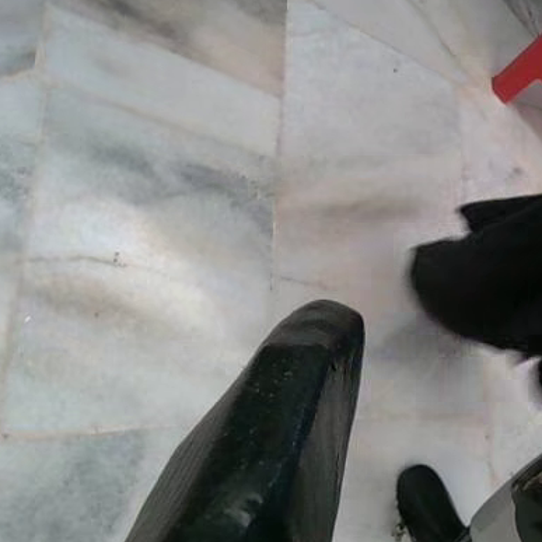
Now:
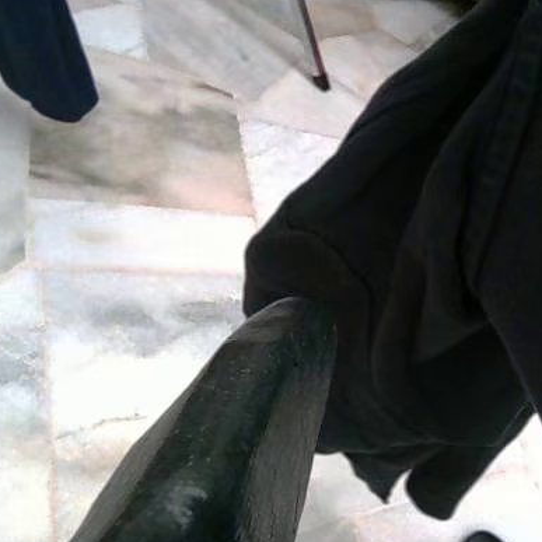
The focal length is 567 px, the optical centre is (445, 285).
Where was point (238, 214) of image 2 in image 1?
[265, 91]
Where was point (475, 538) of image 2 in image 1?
[415, 471]
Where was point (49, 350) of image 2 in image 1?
[40, 171]
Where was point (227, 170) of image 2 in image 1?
[265, 41]
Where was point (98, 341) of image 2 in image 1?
[93, 175]
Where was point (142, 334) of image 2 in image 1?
[138, 181]
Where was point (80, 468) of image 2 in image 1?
[46, 296]
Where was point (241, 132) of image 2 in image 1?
[288, 6]
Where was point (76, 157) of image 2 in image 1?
out of view
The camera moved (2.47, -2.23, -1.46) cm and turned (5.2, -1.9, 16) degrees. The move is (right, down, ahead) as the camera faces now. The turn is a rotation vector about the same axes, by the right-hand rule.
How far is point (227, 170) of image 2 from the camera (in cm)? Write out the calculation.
Same point in image 1: (265, 41)
Lens distortion: small
Corrected for the turn = (265, 41) rotated by (-5.2, 1.9, -16) degrees = (240, 155)
Shift in y = 155 − 170 = -15 px
Pixels from centre = 155 − 285 = -130 px
Depth = (focal length × move down − pixels from centre × move ahead) / shift = (567 × (-2.23) − (-130) × (-1.46)) / (-15) = (-1264.41 − 189.8) / (-15) = -1454.21 / (-15) = 96.9 cm
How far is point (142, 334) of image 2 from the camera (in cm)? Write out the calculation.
Same point in image 1: (138, 181)
Lens distortion: small
Corrected for the turn = (138, 181) rotated by (-5.2, 1.9, -16) degrees = (154, 318)
Shift in y = 318 − 334 = -16 px
Pixels from centre = 318 − 285 = 33 px
Depth = (focal length × move down − pixels from centre × move ahead) / shift = (567 × (-2.23) − 33 × (-1.46)) / (-16) = (-1264.41 − (-48.18)) / (-16) = -1216.23 / (-16) = 76.0 cm
